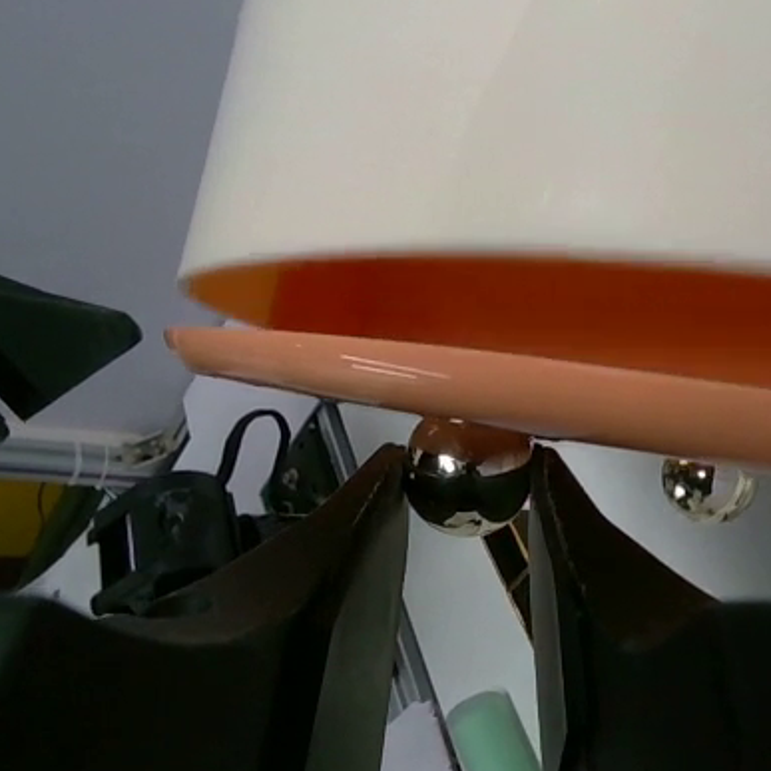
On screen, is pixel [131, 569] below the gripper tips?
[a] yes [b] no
a
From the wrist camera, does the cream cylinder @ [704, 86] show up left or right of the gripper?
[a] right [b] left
a
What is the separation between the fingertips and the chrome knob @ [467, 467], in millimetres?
23 mm
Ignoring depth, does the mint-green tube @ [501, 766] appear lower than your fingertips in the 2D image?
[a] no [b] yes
b
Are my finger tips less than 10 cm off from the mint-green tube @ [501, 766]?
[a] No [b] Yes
a
